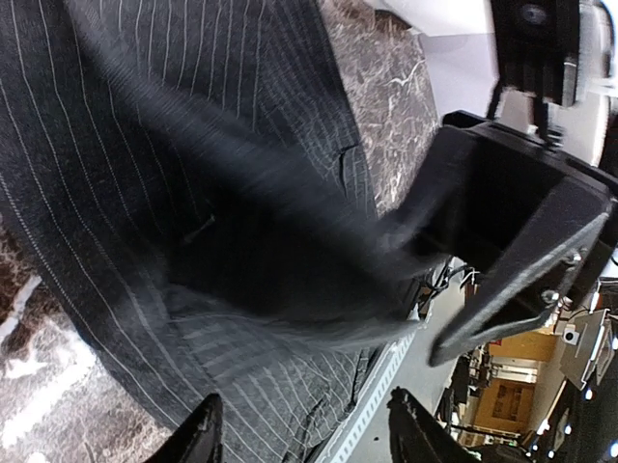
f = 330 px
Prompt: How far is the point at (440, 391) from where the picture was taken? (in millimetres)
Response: 687 millimetres

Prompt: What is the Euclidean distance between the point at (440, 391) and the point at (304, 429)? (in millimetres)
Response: 610 millimetres

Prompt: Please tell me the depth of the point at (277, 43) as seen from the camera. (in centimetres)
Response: 20.1 centimetres

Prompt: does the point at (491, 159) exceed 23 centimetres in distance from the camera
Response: no

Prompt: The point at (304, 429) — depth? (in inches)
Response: 9.1 inches

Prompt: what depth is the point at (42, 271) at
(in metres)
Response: 0.092 metres

